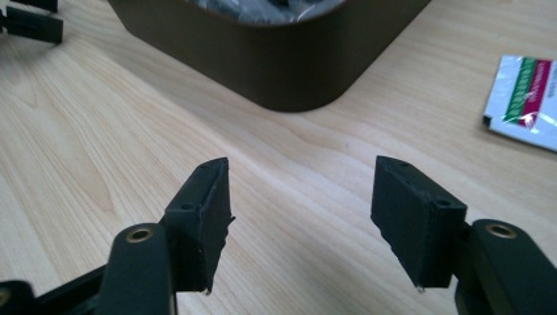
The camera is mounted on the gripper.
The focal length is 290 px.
Q: Which lies at a shorter distance from the camera: the spot at (535, 110) or the spot at (389, 204)?
A: the spot at (389, 204)
Q: How far is the spot at (422, 189) located from the spot at (59, 211) (cm)?
A: 20.1 centimeters
Q: The spot at (273, 76) and the spot at (480, 49): which is further from the camera?
A: the spot at (480, 49)
